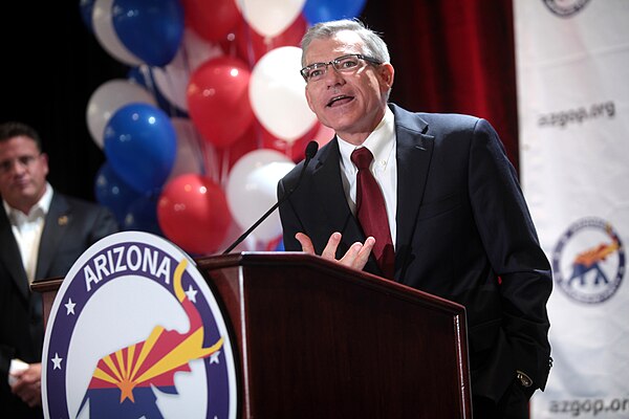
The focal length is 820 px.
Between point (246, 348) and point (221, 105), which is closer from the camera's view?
point (246, 348)

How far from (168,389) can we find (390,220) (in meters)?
0.87

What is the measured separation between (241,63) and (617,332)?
204 cm

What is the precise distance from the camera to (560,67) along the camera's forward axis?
352 centimetres

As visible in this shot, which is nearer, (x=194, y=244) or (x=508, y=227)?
(x=508, y=227)

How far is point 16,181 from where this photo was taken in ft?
12.8

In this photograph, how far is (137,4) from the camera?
3752 mm

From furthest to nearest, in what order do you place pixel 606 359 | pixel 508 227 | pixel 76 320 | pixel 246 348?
1. pixel 606 359
2. pixel 508 227
3. pixel 76 320
4. pixel 246 348

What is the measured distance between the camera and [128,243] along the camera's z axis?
1515 millimetres

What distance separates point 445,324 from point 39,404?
2.34 meters

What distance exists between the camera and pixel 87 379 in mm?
1562

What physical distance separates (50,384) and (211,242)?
85.0 inches

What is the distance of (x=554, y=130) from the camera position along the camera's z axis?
11.5 feet

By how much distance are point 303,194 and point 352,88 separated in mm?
320

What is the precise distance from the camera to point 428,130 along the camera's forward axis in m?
2.16

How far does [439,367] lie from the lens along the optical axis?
1.69 metres

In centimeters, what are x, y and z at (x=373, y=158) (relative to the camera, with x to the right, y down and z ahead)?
(16, -14, 219)

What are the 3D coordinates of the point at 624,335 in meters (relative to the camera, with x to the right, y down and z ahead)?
(1.26, 0.52, 3.33)

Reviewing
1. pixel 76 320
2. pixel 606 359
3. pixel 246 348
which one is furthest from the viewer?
pixel 606 359

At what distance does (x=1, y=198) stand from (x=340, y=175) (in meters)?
2.46

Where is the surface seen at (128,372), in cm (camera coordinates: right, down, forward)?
(-34, 30, 149)

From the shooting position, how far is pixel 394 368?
5.20 ft
